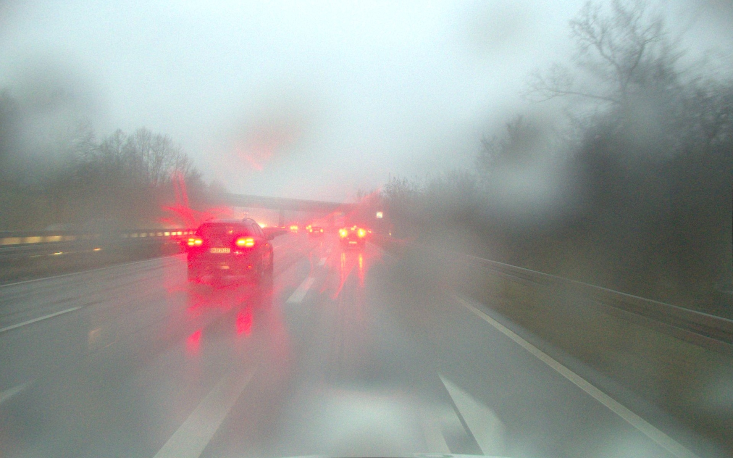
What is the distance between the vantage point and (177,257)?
563 inches

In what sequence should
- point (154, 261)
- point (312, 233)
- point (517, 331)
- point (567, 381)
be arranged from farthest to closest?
point (312, 233)
point (154, 261)
point (517, 331)
point (567, 381)

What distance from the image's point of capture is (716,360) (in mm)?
6815

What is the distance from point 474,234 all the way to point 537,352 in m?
43.7

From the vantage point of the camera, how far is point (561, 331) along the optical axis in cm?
883

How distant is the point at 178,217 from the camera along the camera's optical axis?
1412 cm

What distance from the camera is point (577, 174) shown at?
748 inches

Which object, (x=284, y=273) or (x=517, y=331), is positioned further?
(x=284, y=273)

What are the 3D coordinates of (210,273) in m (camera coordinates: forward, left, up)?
(14.33, 3.76, -1.08)

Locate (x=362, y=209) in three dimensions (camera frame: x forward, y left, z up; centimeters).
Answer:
(6384, 98, 159)

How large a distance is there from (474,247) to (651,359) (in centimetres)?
4405

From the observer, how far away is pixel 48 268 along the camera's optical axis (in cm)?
1814

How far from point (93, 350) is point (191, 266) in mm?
7038

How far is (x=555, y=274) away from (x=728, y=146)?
48.9ft

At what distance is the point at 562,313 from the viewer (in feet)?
35.0

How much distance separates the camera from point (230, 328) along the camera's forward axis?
14346mm

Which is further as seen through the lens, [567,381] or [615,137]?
[615,137]

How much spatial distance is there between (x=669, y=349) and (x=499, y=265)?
30.4 meters

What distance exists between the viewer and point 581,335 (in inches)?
333

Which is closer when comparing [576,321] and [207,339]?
[576,321]

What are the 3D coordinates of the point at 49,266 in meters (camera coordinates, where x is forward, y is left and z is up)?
(18.21, 9.56, -1.16)

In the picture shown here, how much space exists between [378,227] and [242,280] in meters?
49.5

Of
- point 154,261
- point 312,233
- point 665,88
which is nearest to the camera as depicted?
point 154,261
